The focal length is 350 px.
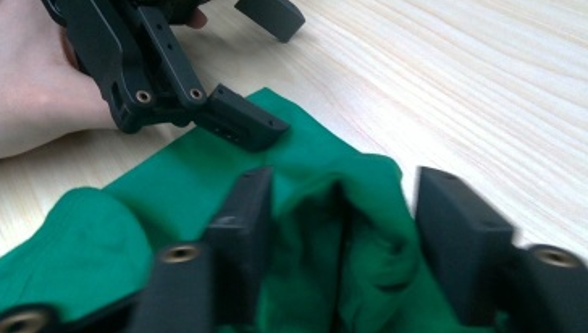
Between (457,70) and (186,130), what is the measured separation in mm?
165

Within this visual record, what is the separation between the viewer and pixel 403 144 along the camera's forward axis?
18.1cm

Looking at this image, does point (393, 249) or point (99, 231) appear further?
point (99, 231)

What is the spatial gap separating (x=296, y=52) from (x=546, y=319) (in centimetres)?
21.1

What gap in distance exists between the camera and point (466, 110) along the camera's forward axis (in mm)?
188

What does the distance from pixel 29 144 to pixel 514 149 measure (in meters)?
0.24

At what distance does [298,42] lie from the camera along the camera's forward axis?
0.786ft

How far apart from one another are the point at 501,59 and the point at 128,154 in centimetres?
22.7

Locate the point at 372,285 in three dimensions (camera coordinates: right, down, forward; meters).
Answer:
(0.022, 0.032, 0.095)

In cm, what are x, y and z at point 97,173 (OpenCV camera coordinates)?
(-10.6, 0.4, 19.5)

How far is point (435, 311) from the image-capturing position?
0.356ft

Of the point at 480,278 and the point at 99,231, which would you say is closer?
the point at 480,278

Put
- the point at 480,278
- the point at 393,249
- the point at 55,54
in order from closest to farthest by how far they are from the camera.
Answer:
the point at 480,278, the point at 393,249, the point at 55,54

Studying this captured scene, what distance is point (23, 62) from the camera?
0.16 metres

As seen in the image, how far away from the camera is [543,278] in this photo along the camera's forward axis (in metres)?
0.06

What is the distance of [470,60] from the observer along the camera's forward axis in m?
0.21

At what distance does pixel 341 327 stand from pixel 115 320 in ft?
0.21

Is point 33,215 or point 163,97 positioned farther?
point 33,215

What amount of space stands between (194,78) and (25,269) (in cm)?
10.5

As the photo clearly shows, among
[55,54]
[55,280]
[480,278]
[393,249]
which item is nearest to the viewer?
[480,278]

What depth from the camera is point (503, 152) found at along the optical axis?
0.17 metres

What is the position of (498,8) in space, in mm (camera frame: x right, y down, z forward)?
(142, -109, 235)

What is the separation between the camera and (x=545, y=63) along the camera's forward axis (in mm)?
201
